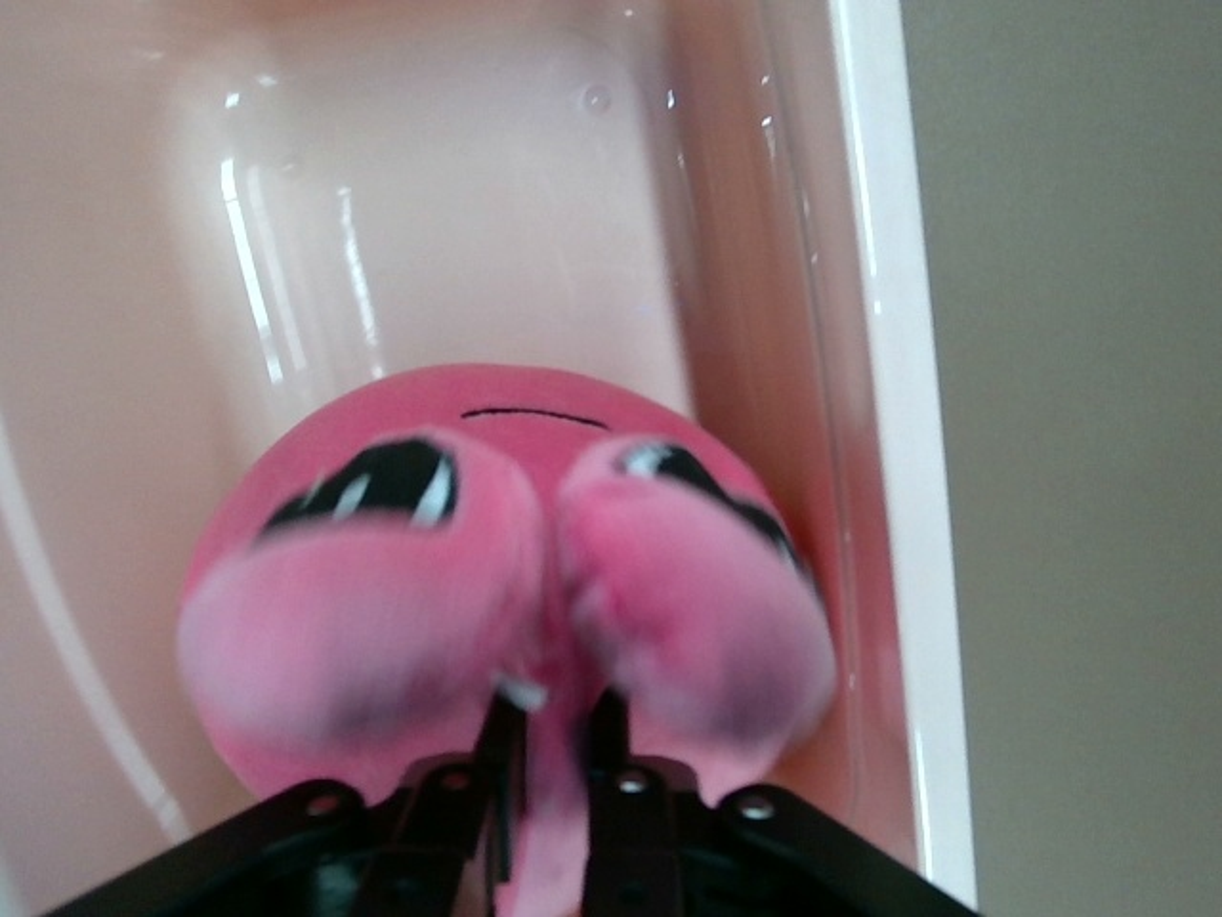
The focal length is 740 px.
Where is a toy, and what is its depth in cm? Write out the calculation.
Position in the image: (464, 533)
Edges: (254, 790), (734, 457)
Apparent span = √((734 − 254)² + (790 − 457)²) = 584 px
Actual span ≈ 11.5 cm
Depth = focal length × actual span / apparent span = 740 × 11.5 / 584 = 14.6 cm
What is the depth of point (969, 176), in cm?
22.4
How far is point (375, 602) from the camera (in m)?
0.13
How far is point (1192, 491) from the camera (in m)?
0.24
